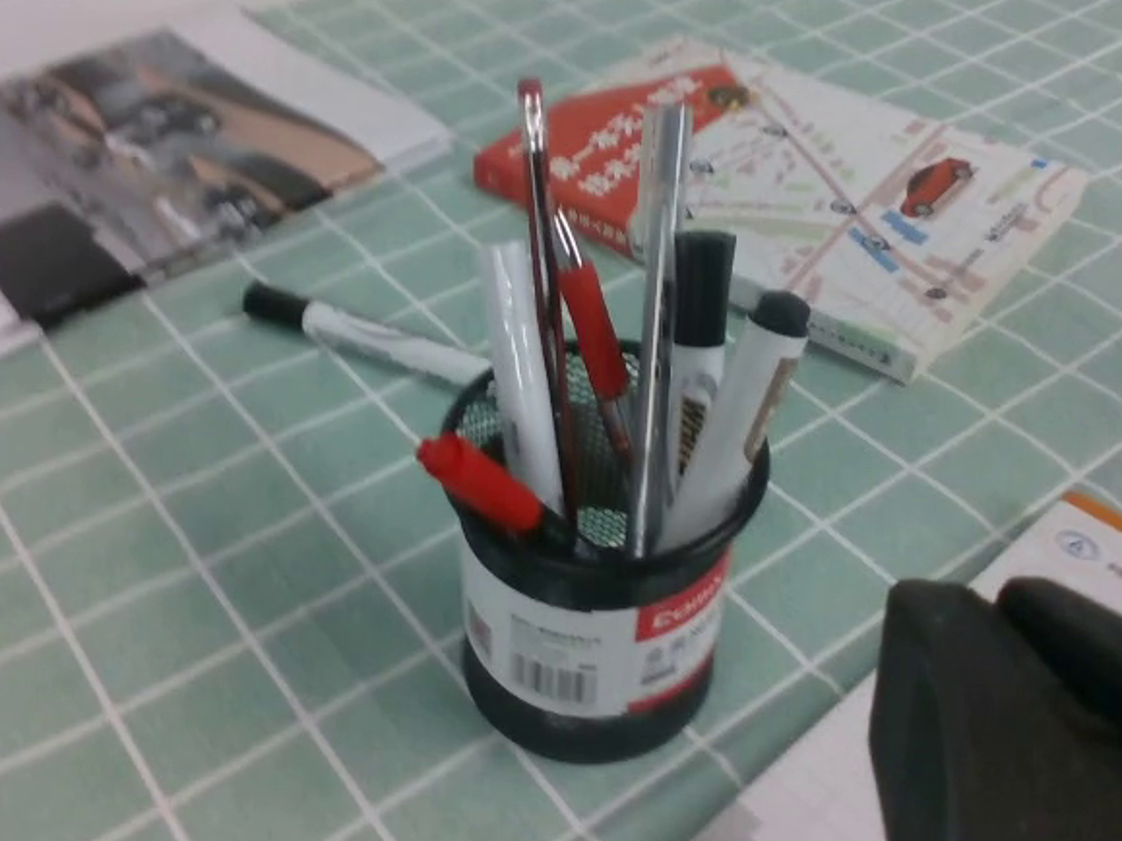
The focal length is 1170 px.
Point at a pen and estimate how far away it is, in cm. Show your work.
Pixel: (770, 347)
Edges: (709, 414), (764, 438)
Apparent size = sqrt((764 - 709)**2 + (438 - 414)**2) = 60 px
Physical size ~ 1.4 cm
Distance = focal length * physical size / apparent size = 1170 * 1.4 / 60 = 27.3 cm
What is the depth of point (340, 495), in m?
0.44
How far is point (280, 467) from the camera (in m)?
0.45
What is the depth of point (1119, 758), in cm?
7.8
